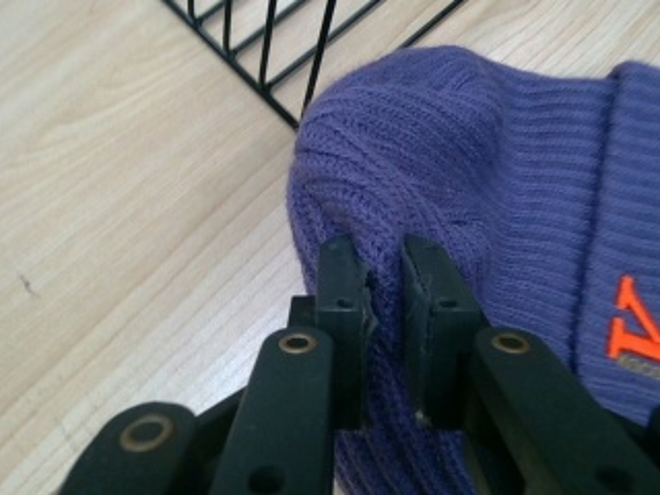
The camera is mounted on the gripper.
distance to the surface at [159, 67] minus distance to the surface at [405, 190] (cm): 12.2
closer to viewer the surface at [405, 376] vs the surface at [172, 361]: surface at [405, 376]
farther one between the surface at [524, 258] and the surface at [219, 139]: surface at [219, 139]
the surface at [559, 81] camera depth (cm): 20.0
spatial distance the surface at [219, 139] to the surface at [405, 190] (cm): 13.7
